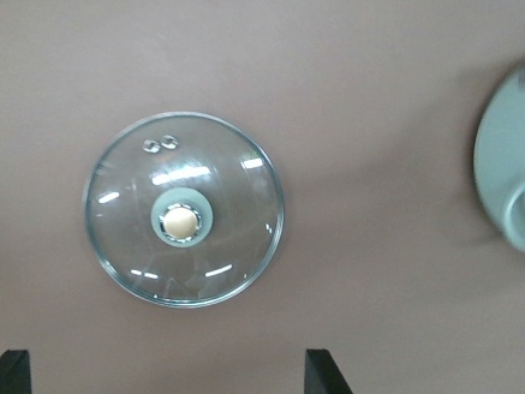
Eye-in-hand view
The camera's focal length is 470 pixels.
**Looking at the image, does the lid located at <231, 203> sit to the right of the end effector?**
yes

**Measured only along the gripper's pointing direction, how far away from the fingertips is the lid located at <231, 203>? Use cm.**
around 39.7 cm

